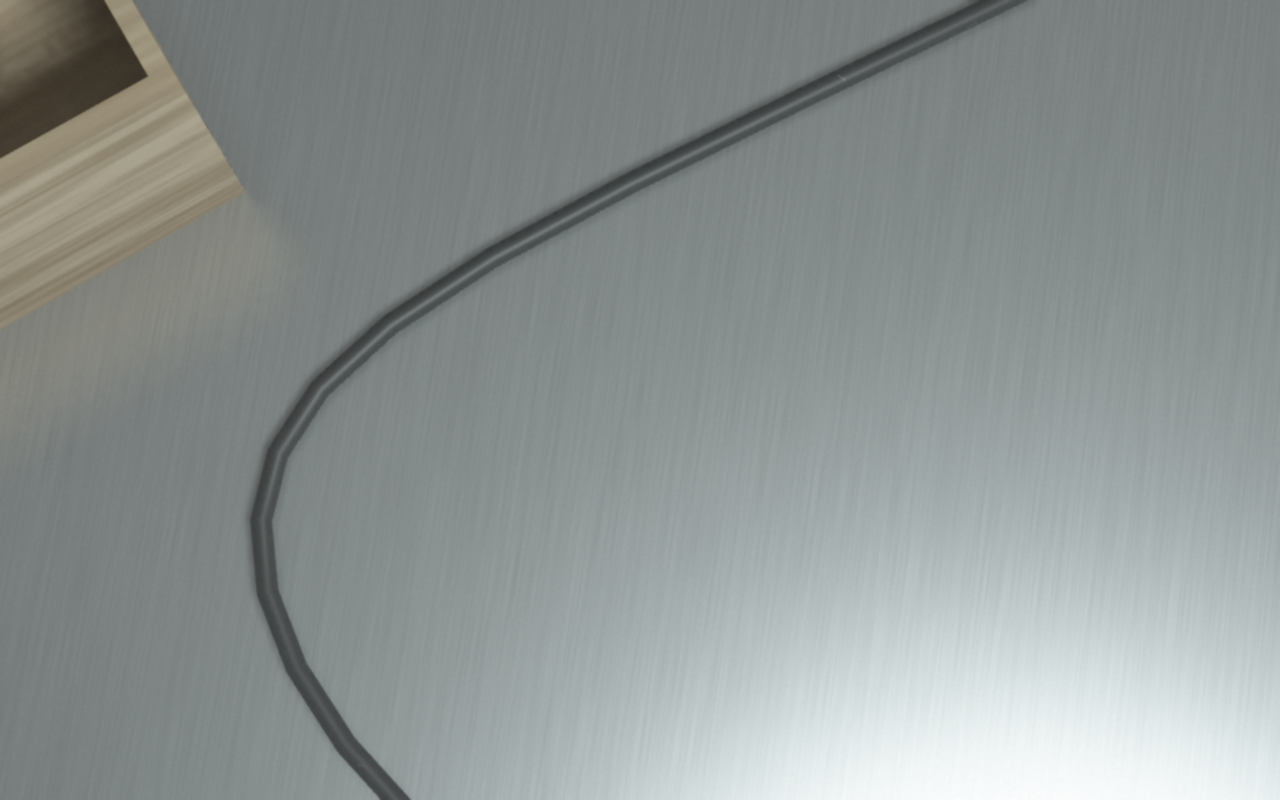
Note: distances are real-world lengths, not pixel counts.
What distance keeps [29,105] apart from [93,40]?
0.023 metres

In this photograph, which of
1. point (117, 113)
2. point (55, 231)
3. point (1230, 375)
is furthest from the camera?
point (1230, 375)

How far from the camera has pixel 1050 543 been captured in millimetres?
600

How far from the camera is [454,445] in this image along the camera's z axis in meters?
0.605

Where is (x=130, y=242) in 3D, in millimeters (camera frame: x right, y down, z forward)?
(-124, -38, 604)

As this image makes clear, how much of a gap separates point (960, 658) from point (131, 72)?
251mm

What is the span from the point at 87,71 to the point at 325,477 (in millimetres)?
119

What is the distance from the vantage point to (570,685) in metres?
0.594

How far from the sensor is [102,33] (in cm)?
62.1

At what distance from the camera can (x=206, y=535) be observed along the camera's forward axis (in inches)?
23.66

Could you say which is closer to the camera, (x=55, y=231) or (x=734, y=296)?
(x=55, y=231)

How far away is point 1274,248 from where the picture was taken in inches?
24.15

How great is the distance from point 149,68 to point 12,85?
10.2cm

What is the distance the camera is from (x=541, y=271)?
61.3cm

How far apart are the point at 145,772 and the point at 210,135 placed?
15.3cm

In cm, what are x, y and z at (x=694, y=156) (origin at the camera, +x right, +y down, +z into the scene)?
(1.4, -6.0, 61.3)

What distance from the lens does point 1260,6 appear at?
0.625 meters

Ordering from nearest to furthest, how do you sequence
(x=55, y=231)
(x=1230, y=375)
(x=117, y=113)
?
(x=117, y=113), (x=55, y=231), (x=1230, y=375)

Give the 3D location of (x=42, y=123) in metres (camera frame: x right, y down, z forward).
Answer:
(-0.149, -0.069, 0.616)

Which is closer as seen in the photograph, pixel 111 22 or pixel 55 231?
pixel 55 231

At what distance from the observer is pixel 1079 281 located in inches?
24.09

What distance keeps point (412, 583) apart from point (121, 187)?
0.117 meters
